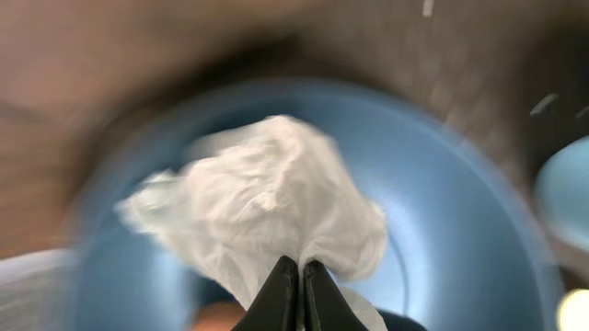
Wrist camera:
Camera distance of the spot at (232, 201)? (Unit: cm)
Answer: 12.1
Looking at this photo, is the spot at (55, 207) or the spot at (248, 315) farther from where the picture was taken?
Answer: spot at (55, 207)
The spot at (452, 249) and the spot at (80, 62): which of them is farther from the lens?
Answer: spot at (80, 62)
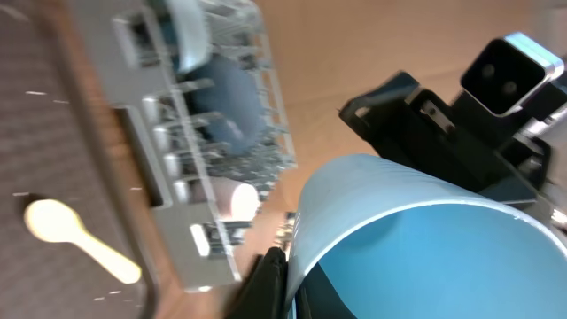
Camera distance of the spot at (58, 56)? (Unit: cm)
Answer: 31.8
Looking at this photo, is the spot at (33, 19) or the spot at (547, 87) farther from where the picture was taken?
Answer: spot at (33, 19)
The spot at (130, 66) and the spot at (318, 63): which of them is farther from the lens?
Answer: spot at (318, 63)
